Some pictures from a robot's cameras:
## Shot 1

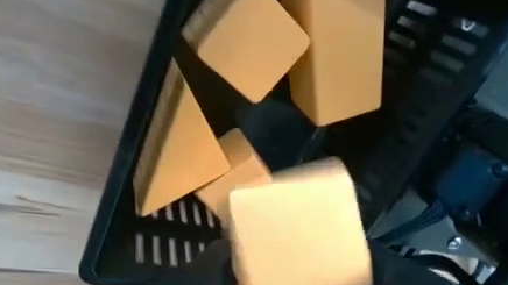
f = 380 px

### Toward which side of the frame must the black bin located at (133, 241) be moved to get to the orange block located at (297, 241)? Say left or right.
right

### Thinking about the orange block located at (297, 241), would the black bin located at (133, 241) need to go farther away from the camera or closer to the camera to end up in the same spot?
closer

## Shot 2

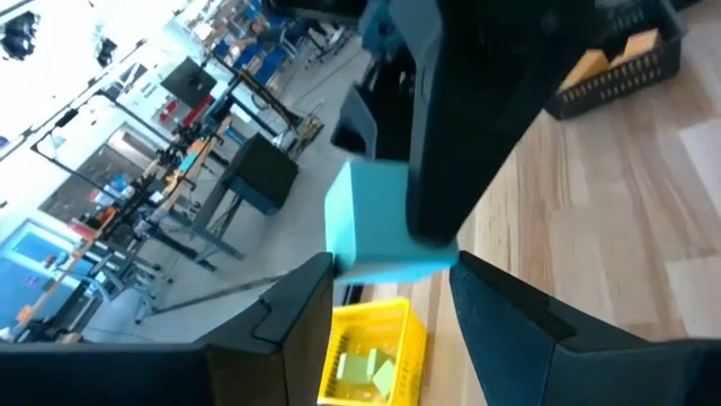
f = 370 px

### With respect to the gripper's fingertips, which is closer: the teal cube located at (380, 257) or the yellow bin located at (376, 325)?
teal cube

